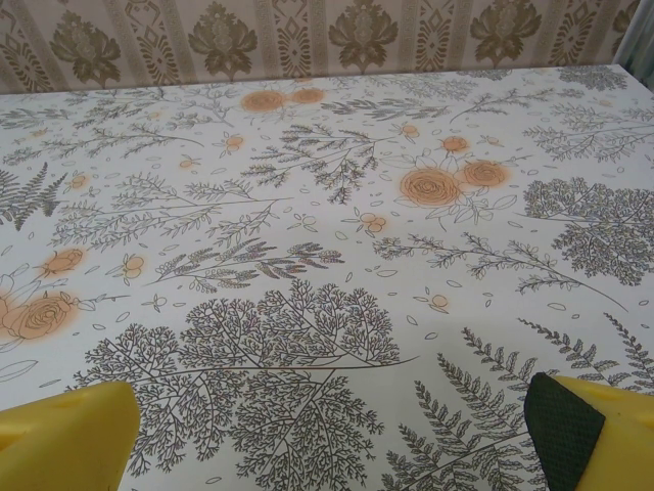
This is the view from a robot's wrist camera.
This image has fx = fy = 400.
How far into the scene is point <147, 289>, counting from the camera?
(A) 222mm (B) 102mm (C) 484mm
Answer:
A
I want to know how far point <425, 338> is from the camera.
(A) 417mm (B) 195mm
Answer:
B
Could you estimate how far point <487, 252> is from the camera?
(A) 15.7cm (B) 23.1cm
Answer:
B
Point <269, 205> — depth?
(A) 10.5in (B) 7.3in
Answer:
A
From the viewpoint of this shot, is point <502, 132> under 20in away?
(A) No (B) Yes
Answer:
B
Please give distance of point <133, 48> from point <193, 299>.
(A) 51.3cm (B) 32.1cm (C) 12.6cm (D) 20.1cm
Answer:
B
